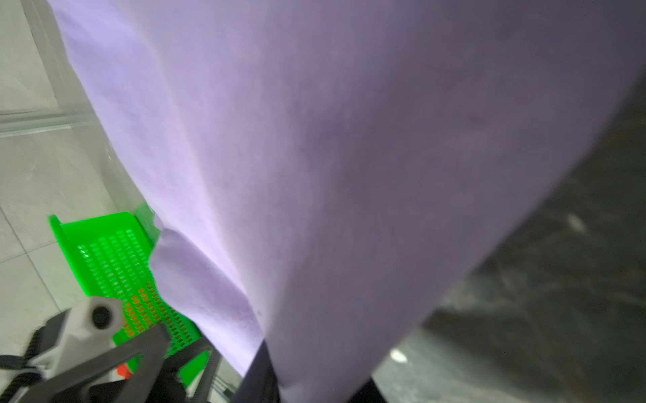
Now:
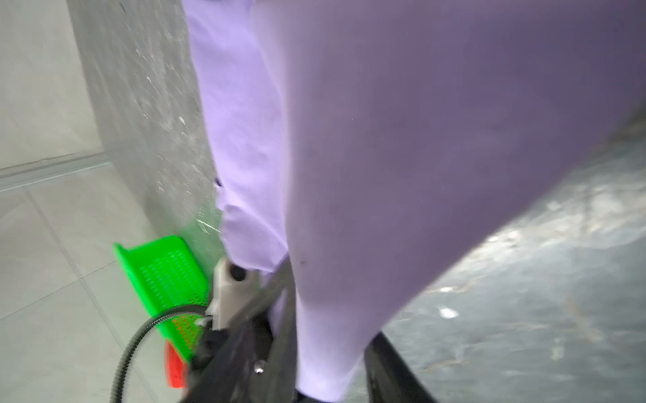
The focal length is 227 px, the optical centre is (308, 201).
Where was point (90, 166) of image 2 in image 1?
[46, 127]
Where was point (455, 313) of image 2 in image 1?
[405, 357]
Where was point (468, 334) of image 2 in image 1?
[422, 387]
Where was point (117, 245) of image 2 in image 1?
[53, 219]
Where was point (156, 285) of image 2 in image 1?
[96, 267]
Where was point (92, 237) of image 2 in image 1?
[43, 207]
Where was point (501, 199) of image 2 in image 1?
[487, 203]
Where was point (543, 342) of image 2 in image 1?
out of view
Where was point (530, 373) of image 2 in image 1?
out of view
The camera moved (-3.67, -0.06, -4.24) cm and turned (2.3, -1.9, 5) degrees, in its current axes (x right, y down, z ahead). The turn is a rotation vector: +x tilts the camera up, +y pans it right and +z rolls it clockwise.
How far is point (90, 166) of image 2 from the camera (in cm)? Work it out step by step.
Same point in image 1: (46, 127)
Lens distortion: small
Without the rotation = (46, 127) rotated by (-2.3, 1.9, -5) degrees = (61, 161)
Shift in x = 61 - 90 = -29 px
Pixels from centre = 61 - 308 = -247 px
Depth = (focal length * move right - pixels from centre * move ahead) / shift = (227 * (-3.67) - (-247) * (-4.24)) / (-29) = (-833.09 - 1047.28) / (-29) = -1880.37 / (-29) = 64.8 cm
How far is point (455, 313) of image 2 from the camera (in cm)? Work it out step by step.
Same point in image 1: (405, 357)
Lens distortion: small, but non-square pixels can throw off triangulation
Depth by eye ≈ 13.3 cm
